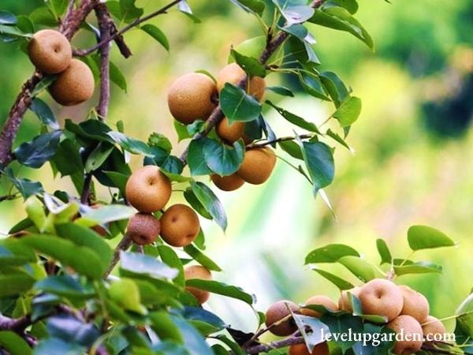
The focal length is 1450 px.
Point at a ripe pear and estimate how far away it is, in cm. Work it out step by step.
Pixel: (191, 98)
Edges: (176, 119), (206, 76)
Apparent size = √((206 - 176)² + (119 - 76)²) = 52 px
Physical size ≈ 7.6 cm
Distance = focal length × physical size / apparent size = 1450 × 7.6 / 52 = 211.9 cm
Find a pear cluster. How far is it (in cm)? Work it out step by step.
Pixel: (202, 104)
Edges: (191, 72), (261, 183)
Apparent size = √((261 - 191)² + (183 - 72)²) = 131 px
Physical size ≈ 18.7 cm
Distance = focal length × physical size / apparent size = 1450 × 18.7 / 131 = 207.0 cm
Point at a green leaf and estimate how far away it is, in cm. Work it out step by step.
Pixel: (68, 254)
Edges: (26, 236), (105, 270)
Apparent size = √((105 - 26)² + (270 - 236)²) = 86 px
Physical size ≈ 9.4 cm
Distance = focal length × physical size / apparent size = 1450 × 9.4 / 86 = 158.5 cm
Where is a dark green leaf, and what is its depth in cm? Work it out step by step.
Pixel: (210, 203)
Edges: (194, 181), (226, 226)
Apparent size = √((226 - 194)² + (226 - 181)²) = 55 px
Physical size ≈ 7.8 cm
Distance = focal length × physical size / apparent size = 1450 × 7.8 / 55 = 205.6 cm
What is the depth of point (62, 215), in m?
1.683
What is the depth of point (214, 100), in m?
2.098
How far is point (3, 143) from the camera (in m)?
2.129
